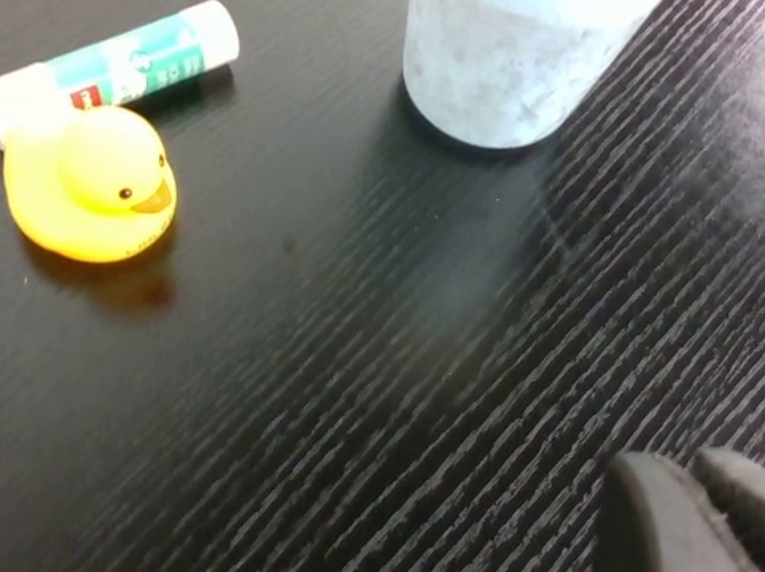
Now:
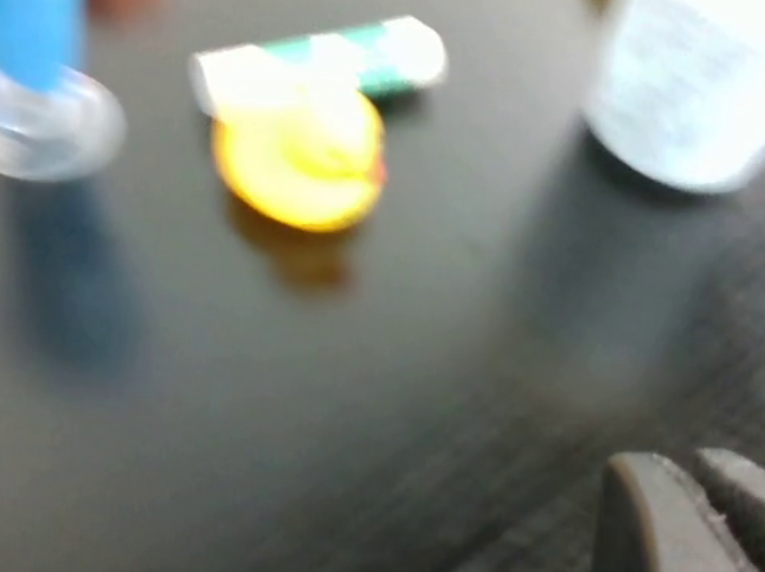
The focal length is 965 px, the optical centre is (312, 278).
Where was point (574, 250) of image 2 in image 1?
[398, 230]
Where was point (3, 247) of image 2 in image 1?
out of view
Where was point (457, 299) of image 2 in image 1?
[282, 309]
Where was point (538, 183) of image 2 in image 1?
[356, 159]
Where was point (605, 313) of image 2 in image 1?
[432, 297]
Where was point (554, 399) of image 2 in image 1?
[386, 404]
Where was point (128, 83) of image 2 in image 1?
out of view
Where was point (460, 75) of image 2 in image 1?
[265, 43]
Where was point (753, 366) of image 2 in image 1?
[580, 328]
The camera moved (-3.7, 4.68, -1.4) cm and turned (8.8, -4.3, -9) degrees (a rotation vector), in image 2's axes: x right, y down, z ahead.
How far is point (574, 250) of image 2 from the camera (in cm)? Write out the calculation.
Match in image 1: (398, 230)
Lens distortion: small
Corrected for the turn = (398, 230) rotated by (-8.8, 4.3, 9) degrees = (467, 398)
Disparity in y = 398 - 250 = 148 px
Pixels from centre = 398 - 278 = 120 px
Depth = (focal length * move down - pixels from centre * move ahead) / disparity = (965 * 4.68 - 120 * (-1.4)) / 148 = (4516.2 - (-168)) / 148 = 4684.2 / 148 = 31.6 cm
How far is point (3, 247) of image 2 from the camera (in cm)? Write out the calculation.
Match in image 1: out of view, so can't triangulate
Depth ~ 29.0 cm
